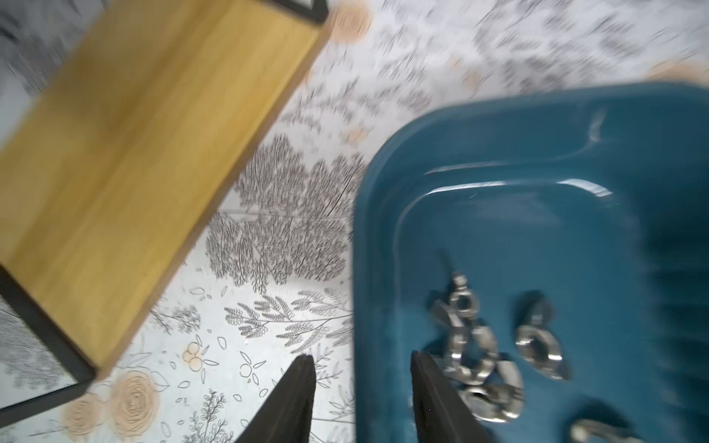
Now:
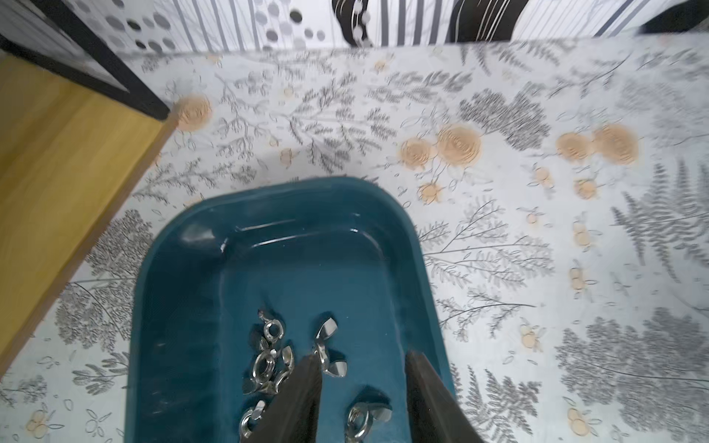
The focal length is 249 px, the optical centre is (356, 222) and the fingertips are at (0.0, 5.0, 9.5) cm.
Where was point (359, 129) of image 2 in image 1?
[579, 46]
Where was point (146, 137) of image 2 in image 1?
[299, 47]
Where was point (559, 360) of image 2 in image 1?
out of view
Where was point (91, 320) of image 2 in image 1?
[241, 256]
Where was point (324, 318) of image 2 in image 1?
[533, 298]
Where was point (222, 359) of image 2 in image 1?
[399, 327]
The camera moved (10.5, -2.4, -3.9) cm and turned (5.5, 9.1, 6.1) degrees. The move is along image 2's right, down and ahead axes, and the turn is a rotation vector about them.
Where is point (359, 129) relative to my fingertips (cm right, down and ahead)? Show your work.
Match in image 1: (579, 46)
Lens distortion: small
With the camera's turn undone = (579, 46) rotated by (-5.5, -9.1, -6.1) degrees = (491, 79)
Shift in x = 491 − 359 = 132 px
Pixels from centre = 491 − 356 = 135 px
Depth = (focal length × move right − pixels from centre × move ahead) ÷ shift = (249 × 10.5 − 135 × (-3.9)) ÷ 132 = (2614.5 − (-526.5)) ÷ 132 = 3141 ÷ 132 = 23.8 cm
Right of the camera ≈ 0.2 cm
Down from the camera ≈ -8.3 cm
Offset = (right, down, depth) − fingertips = (0.2, -8.3, 23.8) − (0.0, 5.0, 9.5) = (0.2, -13.3, 14.3) cm
Between the fingers? no
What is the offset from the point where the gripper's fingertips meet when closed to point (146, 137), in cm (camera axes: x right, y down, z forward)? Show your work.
Match in image 1: (299, 47)
Lens distortion: small
With the camera's turn undone = (299, 47) rotated by (-5.5, -9.1, -6.1) degrees = (243, 81)
Shift in x = 243 − 146 = 97 px
Pixels from centre = 243 − 356 = -113 px
Depth = (focal length × move right − pixels from centre × move ahead) ÷ shift = (249 × 10.5 − (-113) × (-3.9)) ÷ 97 = (2614.5 − 440.7) ÷ 97 = 2173.8 ÷ 97 = 22.4 cm
Right of the camera ≈ -19.0 cm
Down from the camera ≈ -7.2 cm
Offset = (right, down, depth) − fingertips = (-19.0, -7.2, 22.4) − (0.0, 5.0, 9.5) = (-19.0, -12.2, 12.9) cm
Between the fingers? no
